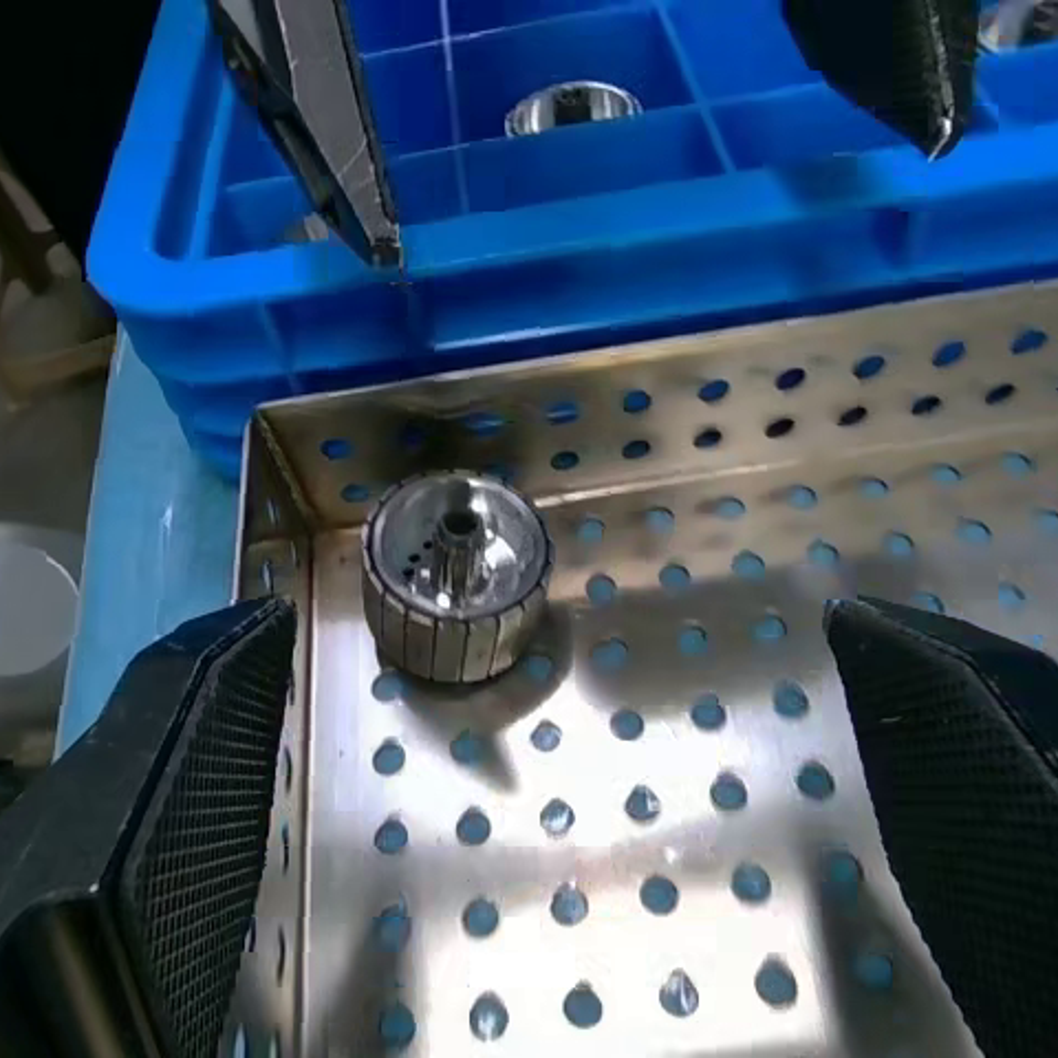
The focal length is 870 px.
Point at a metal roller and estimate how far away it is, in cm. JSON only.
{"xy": [457, 549], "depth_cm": 15.1}
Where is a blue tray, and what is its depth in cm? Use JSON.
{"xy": [750, 199], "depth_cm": 14.7}
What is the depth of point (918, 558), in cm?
16.4
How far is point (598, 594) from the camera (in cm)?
17.1
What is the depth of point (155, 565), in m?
0.201
